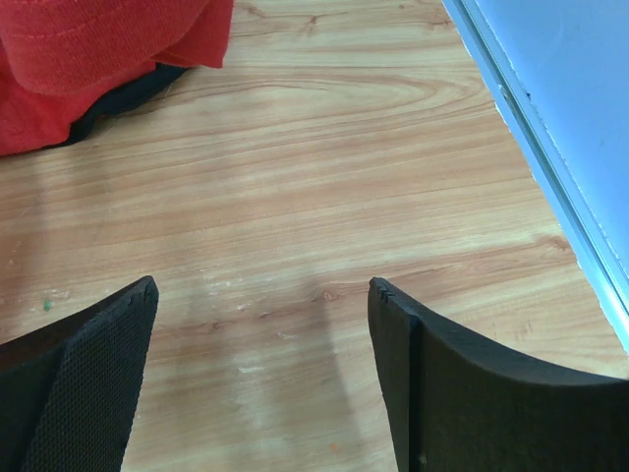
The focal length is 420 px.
1. please estimate depth for the spot at pixel 559,272
Around 9.4 inches.
2. Where along the depth axis is the spot at pixel 410,165, counting from the camera?
Maybe 9.5 inches.
3. Distance of the spot at pixel 367,436 from the lens?
About 7.2 inches from the camera.
4. What is the direct line distance between the spot at pixel 410,165 and the spot at pixel 367,436?
I get 5.6 inches.
5. Can you tell if the spot at pixel 87,31 is closer to the camera than the spot at pixel 9,320?
Yes
6. Give me the range from the camera to the spot at pixel 491,175.
Looks like 10.0 inches.
7. I want to know how far the spot at pixel 115,261 is from the camera.
7.2 inches or so.
